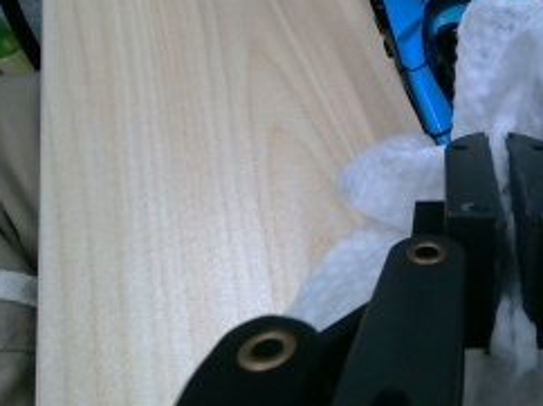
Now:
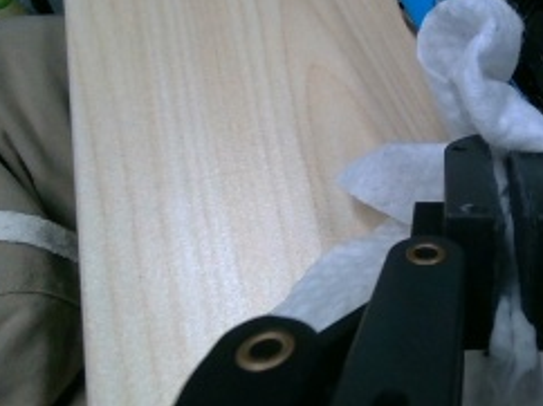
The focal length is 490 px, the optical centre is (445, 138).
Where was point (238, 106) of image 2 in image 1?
[202, 172]
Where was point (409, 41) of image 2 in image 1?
[370, 101]
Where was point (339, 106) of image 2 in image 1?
[299, 169]
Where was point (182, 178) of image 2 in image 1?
[144, 247]
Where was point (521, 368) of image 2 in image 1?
moved
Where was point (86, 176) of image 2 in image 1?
[51, 247]
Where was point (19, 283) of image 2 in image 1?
[3, 341]
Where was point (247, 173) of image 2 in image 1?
[207, 240]
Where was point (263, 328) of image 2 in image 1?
on the gripper
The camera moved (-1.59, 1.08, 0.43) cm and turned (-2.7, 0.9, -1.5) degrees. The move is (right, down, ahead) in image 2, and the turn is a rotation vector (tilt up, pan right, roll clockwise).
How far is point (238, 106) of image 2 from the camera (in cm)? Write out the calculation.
In image 1: (202, 172)
Lens distortion: small
With the camera's turn undone = (202, 172) rotated by (2.7, -0.9, 1.5) degrees = (192, 143)
Shift in x = 192 - 238 = -46 px
Pixels from centre = 192 - 445 = -253 px
Depth = (focal length × move right - pixels from centre × move ahead) / shift = (490 × (-1.59) - (-253) × 0.43) / (-46) = (-779.1 - (-108.79)) / (-46) = -670.31 / (-46) = 14.6 cm
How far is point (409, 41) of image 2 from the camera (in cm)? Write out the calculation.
In image 1: (370, 101)
Lens distortion: small
With the camera's turn undone = (370, 101) rotated by (2.7, -0.9, 1.5) degrees = (363, 75)
Shift in x = 363 - 409 = -46 px
Pixels from centre = 363 - 445 = -82 px
Depth = (focal length × move right - pixels from centre × move ahead) / shift = (490 × (-1.59) - (-82) × 0.43) / (-46) = (-779.1 - (-35.26)) / (-46) = -743.84 / (-46) = 16.2 cm
